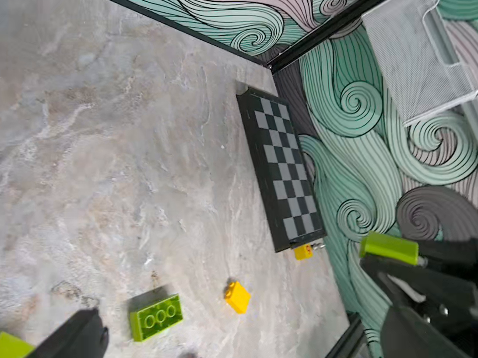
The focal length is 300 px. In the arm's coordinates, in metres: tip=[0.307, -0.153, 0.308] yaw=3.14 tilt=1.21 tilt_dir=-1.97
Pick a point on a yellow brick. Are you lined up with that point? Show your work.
Yellow brick: at (236, 298)
Spot straight below the gripper: (15, 343)
Gap right in the image ≈ 0.298 m
Gap up in the image ≈ 0.065 m
Image right, in the arm's axes = (cos(yaw), sin(yaw)) = (cos(3.14), sin(3.14)) = (-1.000, 0.002)
Image up, in the arm's axes = (-sin(yaw), cos(yaw)) = (-0.002, -1.000)
Move = gap right × image right + gap up × image up = 0.298 × (-1.000, 0.002) + 0.065 × (-0.002, -1.000) = (-0.298, -0.064) m
Target = tip + move = (0.307, -0.153) + (-0.298, -0.064) = (0.009, -0.217) m
Length of the move = √((-0.298)² + (-0.064)²) = 0.305 m
Lined up (within 0.02 m)? 0.305 ≥ 0.02, so no
